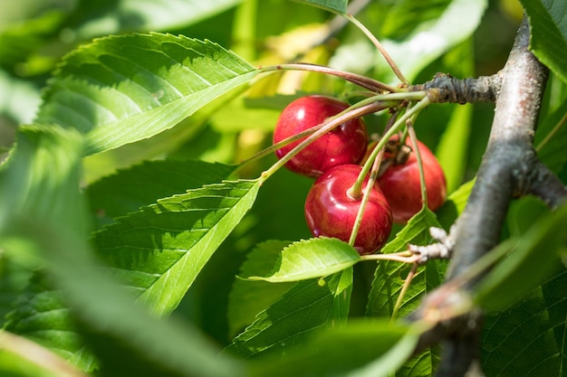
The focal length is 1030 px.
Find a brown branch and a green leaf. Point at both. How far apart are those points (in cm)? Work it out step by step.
Brown branch: at (489, 193), depth ≈ 21.8 cm
Green leaf: at (139, 86), depth ≈ 27.6 cm
Difference across the image ≈ 8.7 cm
Depth difference = 27.6 − 21.8 = 5.8 cm
Straight-line distance = √(difference across the image² + depth difference²) = √(8.7² + 5.8²) = 10.5 cm
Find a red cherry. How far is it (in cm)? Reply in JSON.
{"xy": [325, 145], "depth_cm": 26.4}
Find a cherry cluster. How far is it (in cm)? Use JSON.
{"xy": [346, 171], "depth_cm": 25.9}
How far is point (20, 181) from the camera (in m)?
0.198
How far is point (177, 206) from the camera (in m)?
0.244
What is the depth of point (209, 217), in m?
0.245
